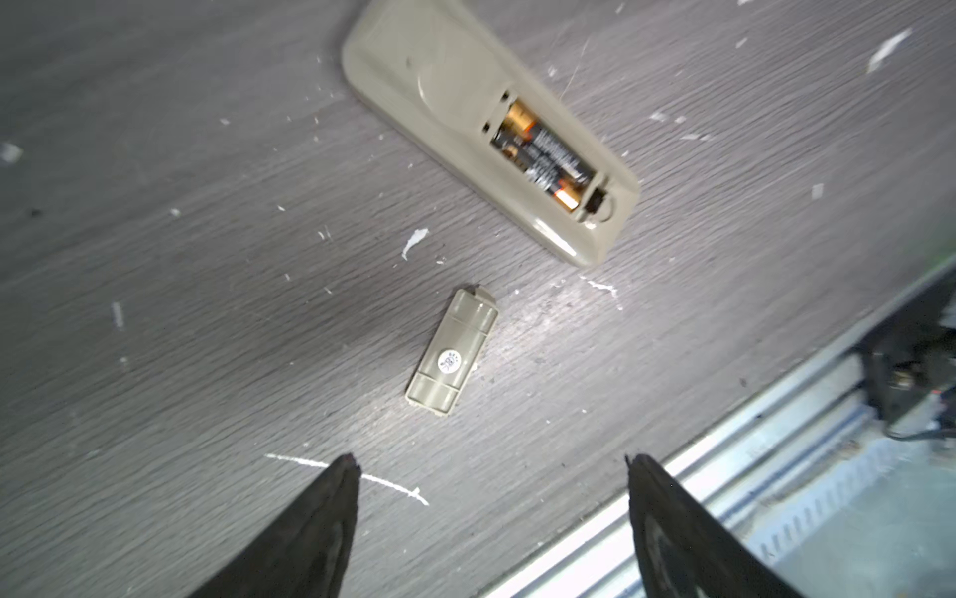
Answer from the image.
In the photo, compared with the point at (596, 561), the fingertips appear higher.
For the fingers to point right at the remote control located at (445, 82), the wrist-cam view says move up.
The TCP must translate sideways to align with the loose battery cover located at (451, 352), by 1.6 centimetres left.
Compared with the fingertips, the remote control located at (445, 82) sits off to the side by 1.5 centimetres left.
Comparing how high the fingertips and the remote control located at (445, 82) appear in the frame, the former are lower.
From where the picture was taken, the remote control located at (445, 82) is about 12.4 centimetres away.
